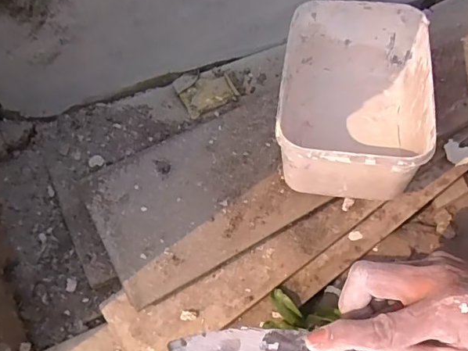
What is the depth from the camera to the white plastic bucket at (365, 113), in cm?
47.2
